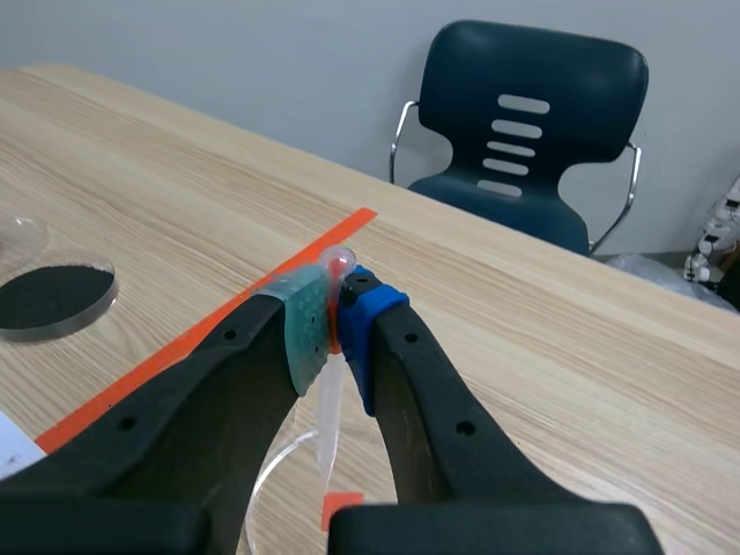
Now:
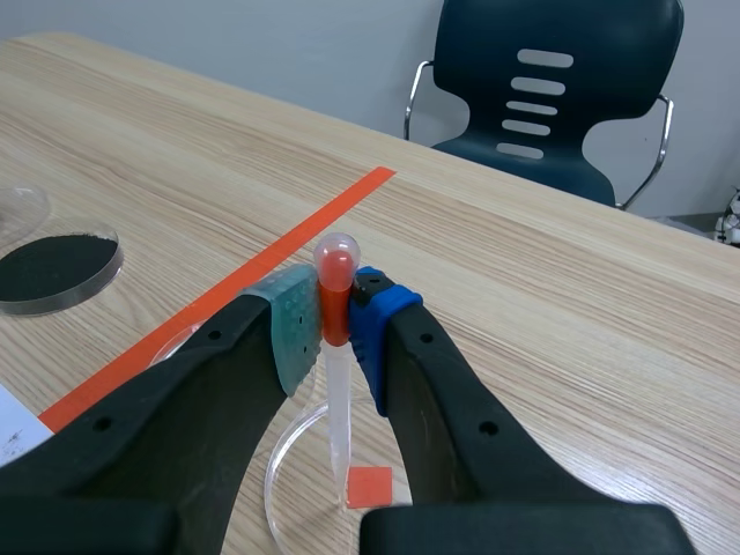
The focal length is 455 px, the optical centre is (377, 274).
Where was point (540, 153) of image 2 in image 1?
[519, 191]
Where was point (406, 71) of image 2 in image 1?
[392, 109]
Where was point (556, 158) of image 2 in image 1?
[534, 197]
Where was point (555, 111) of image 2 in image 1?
[533, 153]
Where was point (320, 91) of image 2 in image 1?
[310, 125]
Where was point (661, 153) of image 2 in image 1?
[630, 196]
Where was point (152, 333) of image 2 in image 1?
[144, 362]
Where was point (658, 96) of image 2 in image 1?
[627, 143]
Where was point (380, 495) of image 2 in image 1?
hidden
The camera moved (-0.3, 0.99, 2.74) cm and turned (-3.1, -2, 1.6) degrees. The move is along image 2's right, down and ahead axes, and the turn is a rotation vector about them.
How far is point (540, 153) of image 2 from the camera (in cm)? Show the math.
In image 1: (519, 191)
Lens distortion: small
With the camera's turn undone = (519, 191) rotated by (3.1, 2, -1.6) degrees = (536, 160)
Parallax in y = 160 - 153 = 7 px, too small to triangulate
Estimated depth ≈ 106.7 cm
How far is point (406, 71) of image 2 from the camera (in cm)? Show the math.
In image 1: (392, 109)
Lens distortion: small
With the camera's turn undone = (392, 109) rotated by (3.1, 2, -1.6) degrees = (403, 80)
Parallax in y = 80 - 71 = 9 px, too small to triangulate
Estimated depth ≈ 104.7 cm
